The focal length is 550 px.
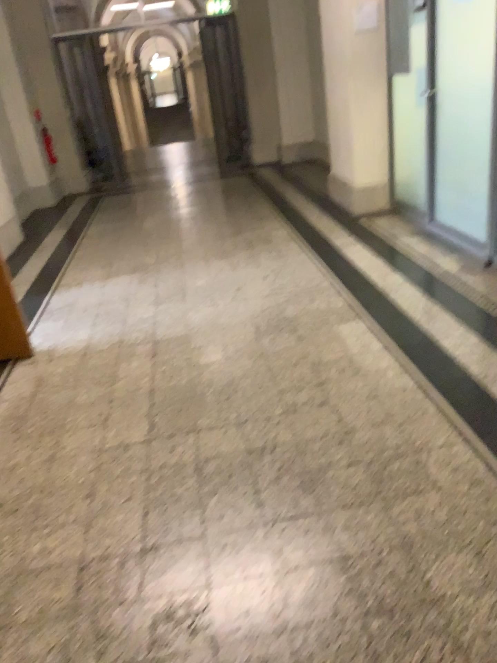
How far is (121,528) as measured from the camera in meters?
1.91

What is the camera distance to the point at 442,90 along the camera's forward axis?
3787 mm

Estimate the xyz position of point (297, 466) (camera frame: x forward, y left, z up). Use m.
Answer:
(2.10, -0.18, -0.52)

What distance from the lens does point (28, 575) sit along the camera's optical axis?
1781 millimetres

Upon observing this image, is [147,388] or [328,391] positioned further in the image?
[147,388]

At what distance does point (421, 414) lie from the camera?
2.30 metres

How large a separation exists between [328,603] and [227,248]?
140 inches

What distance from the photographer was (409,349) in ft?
9.19

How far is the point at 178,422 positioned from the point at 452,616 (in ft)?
4.49

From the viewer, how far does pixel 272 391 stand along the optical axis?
262 cm

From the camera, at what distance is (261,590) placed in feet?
5.29

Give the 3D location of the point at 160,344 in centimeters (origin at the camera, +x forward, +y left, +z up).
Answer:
(323, 52, -9)

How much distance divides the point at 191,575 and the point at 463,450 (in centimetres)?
109

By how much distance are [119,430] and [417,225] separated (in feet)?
10.7

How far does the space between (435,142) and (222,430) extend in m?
2.86

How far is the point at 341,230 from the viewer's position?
4.92 m

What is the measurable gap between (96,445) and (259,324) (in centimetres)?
129

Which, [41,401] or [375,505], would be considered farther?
[41,401]

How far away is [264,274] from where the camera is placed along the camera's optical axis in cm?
409

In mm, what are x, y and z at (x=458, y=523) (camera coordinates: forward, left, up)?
(1759, -663, -615)

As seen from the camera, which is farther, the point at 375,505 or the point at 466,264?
the point at 466,264

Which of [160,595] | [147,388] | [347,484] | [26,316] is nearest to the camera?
[160,595]

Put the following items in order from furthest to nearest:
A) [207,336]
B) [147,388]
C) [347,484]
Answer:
1. [207,336]
2. [147,388]
3. [347,484]
